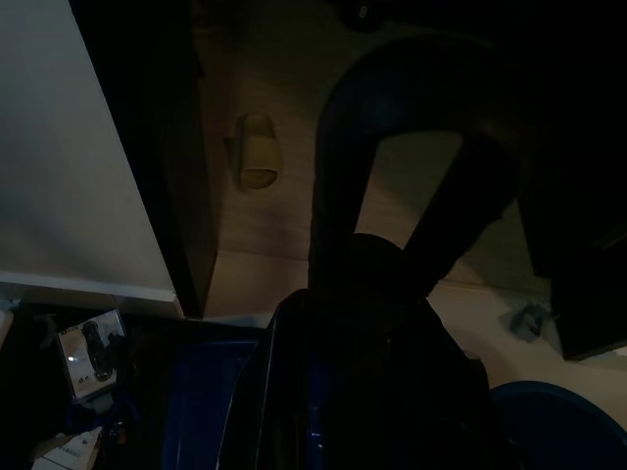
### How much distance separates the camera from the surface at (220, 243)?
80.4 centimetres.

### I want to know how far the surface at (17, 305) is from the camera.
67.3 centimetres.

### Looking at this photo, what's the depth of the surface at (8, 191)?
43.0 centimetres.

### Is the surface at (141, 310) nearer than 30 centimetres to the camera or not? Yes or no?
No.

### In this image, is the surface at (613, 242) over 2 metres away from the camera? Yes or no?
No.

